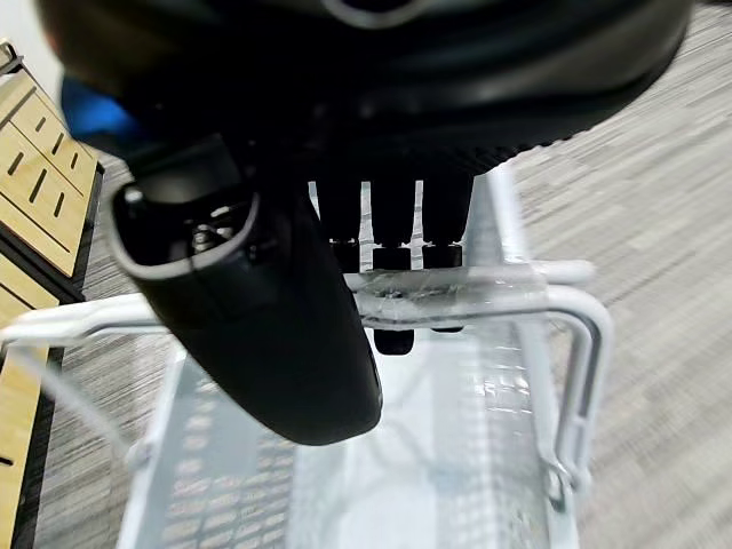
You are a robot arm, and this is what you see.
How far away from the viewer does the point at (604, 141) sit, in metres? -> 1.108 m from the camera.
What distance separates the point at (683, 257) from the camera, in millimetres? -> The point at (683, 257) sits about 757 mm away.
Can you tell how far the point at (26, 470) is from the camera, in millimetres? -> That's 756 mm.
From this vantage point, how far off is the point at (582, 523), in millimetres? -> The camera is 505 mm from the point at (582, 523).
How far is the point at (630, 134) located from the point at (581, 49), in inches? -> It's about 55.0 in.
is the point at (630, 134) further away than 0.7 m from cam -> Yes.
